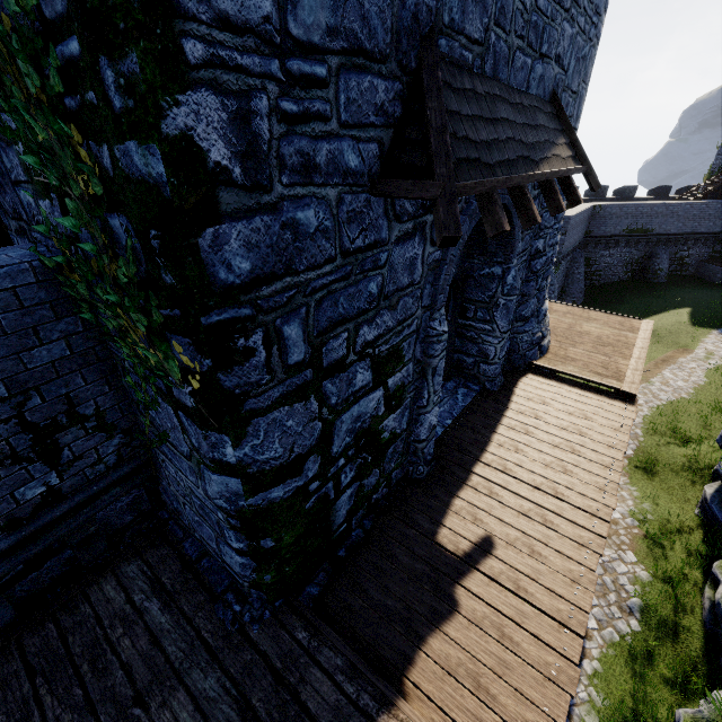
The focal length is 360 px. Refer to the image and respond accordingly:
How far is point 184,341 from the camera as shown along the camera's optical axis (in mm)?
2652

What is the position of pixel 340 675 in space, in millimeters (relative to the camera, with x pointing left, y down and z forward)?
(220, 3311, 3805)

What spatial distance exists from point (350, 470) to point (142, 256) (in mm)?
3347

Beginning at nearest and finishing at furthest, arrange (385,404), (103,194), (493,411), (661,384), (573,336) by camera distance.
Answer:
(103,194), (385,404), (493,411), (573,336), (661,384)

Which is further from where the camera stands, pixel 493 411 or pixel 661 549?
pixel 661 549

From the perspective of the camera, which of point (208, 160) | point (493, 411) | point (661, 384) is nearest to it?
point (208, 160)

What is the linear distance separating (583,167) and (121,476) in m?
8.84

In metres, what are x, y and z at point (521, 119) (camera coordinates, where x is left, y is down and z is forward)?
(-2.14, -3.22, 4.80)

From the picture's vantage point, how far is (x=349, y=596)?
4590 mm

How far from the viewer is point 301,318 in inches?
123

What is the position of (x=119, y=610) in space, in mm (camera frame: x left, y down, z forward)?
(2920, 3015, 4355)

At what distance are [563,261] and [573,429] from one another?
2783cm

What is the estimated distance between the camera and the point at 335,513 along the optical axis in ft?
15.4

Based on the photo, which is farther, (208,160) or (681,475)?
(681,475)

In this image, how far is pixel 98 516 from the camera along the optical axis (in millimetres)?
4859

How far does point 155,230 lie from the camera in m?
2.26

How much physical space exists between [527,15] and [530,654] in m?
7.74

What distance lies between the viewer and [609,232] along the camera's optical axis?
31781 millimetres

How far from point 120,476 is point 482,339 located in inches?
277

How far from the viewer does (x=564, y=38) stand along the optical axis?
586cm

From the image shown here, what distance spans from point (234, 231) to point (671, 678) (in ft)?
42.6

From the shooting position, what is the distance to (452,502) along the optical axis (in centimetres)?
581

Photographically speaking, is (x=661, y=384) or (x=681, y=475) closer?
(x=681, y=475)
